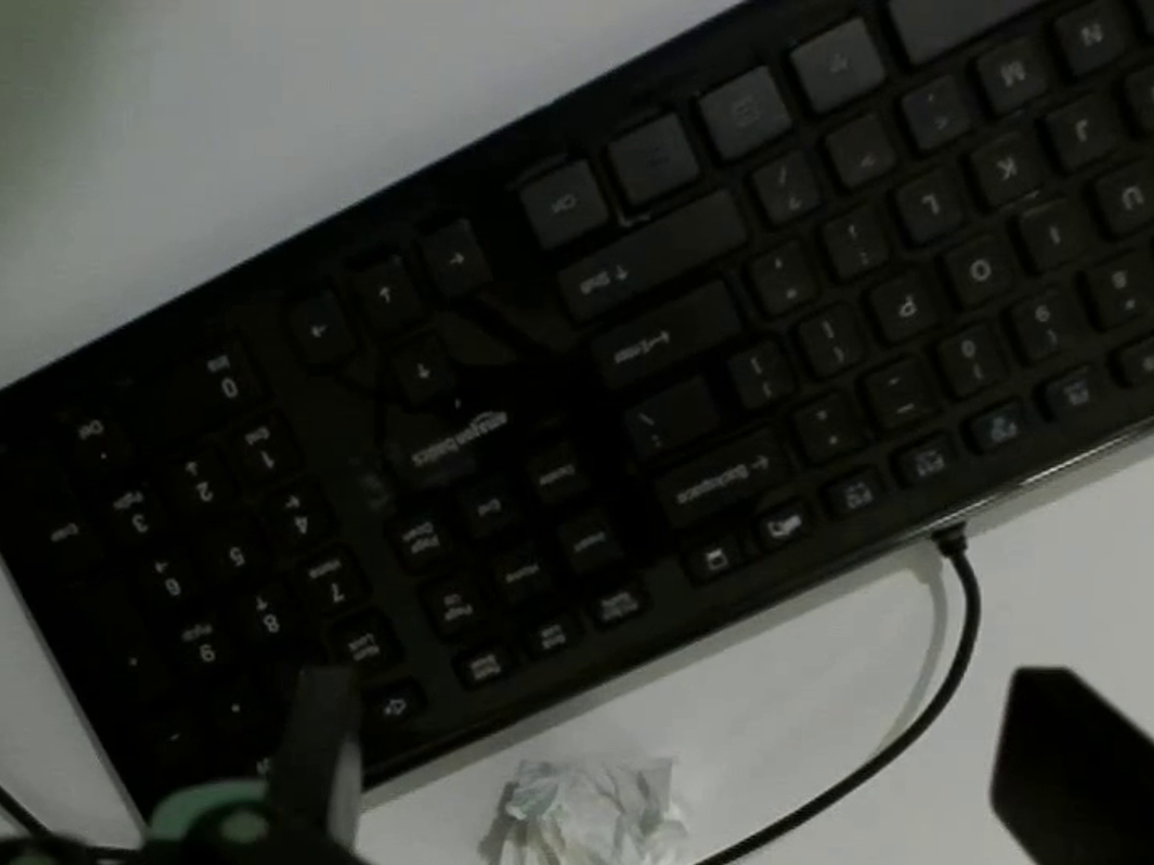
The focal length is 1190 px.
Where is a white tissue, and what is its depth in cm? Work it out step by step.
Position in the image: (593, 857)
Edge pixels: (500, 850), (687, 848)
Size in pixels = √((687 - 500)² + (850 - 848)²) = 187 px
Real size ≈ 5.1 cm
Depth = focal length · real size / size in pixels = 1190 · 5.1 / 187 = 32.5 cm
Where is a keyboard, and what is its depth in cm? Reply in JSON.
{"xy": [911, 237], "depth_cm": 28.4}
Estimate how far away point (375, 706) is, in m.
0.31
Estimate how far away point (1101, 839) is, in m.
0.13
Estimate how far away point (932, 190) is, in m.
0.28
